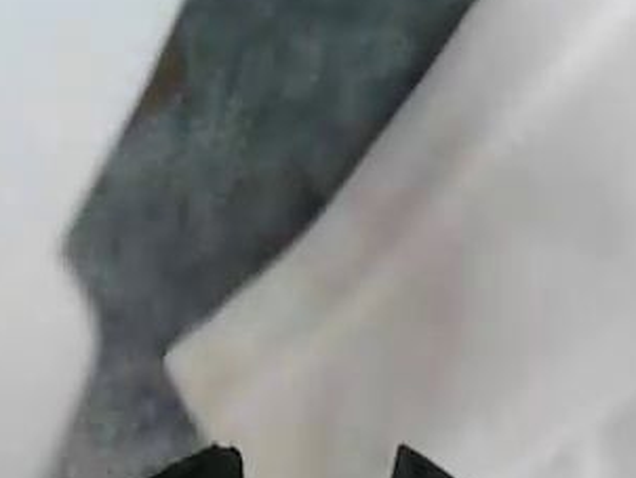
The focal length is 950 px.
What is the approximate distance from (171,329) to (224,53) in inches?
1.99

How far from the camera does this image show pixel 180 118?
0.127m

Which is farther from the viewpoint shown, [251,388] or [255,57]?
[251,388]

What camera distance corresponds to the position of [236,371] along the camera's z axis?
0.514 ft

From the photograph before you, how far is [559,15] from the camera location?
113 millimetres

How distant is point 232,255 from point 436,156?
3.4 cm

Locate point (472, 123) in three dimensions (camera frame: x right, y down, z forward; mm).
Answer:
(20, -15, 123)

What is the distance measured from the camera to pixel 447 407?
6.15 inches

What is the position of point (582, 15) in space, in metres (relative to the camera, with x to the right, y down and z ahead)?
(0.031, -0.026, 0.113)

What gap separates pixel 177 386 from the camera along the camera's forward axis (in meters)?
0.161

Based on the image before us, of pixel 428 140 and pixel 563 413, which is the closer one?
pixel 428 140

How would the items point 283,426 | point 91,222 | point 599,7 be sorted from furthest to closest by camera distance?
point 283,426
point 91,222
point 599,7

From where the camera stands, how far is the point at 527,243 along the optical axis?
13.4 cm

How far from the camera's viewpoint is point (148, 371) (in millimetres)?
159

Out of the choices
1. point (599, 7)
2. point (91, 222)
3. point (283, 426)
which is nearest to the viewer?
point (599, 7)

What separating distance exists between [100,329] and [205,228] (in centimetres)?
2.9

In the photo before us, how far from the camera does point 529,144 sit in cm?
12.4

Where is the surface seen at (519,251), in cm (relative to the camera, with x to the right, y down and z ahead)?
(2.8, 0.2, 13.5)

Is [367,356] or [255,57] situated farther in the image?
[367,356]

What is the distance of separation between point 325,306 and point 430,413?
2.9cm

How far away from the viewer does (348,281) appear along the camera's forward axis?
0.464ft

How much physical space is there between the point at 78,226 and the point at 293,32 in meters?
0.046

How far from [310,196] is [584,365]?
5.1 cm
